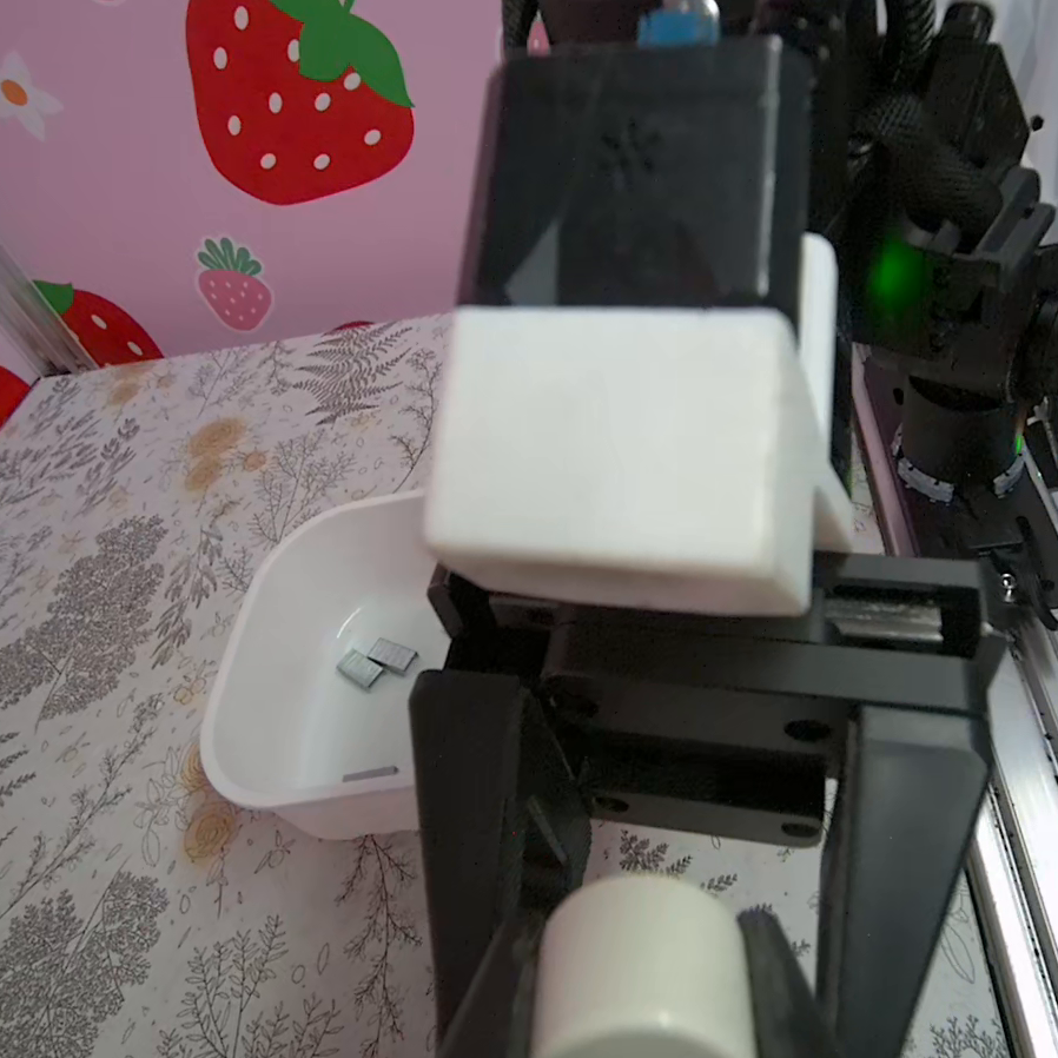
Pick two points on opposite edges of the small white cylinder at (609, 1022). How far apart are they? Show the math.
Physical size ~ 2.0 cm
Edge pixels: (530, 1022), (754, 1022)
Size in pixels = 754 - 530 = 224 px
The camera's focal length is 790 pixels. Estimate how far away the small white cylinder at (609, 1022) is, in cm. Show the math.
Distance = focal length * physical size / size in pixels = 790 * 2.0 / 224 = 7.1 cm
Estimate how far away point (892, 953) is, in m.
0.11
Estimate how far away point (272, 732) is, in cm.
39.6
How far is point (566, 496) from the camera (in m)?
0.07
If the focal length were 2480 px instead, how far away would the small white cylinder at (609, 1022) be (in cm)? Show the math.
Distance = focal length * physical size / size in pixels = 2480 * 2.0 / 224 = 22.1 cm
